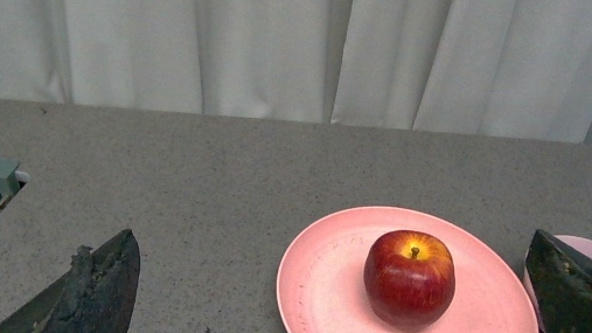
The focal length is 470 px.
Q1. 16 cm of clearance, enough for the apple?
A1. yes

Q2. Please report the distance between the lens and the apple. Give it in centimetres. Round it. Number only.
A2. 38

